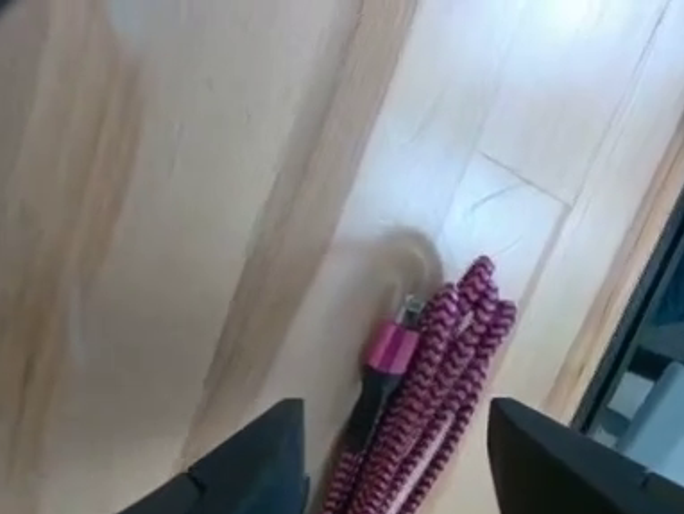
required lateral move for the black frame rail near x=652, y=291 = right
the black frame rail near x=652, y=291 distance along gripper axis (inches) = 4.1
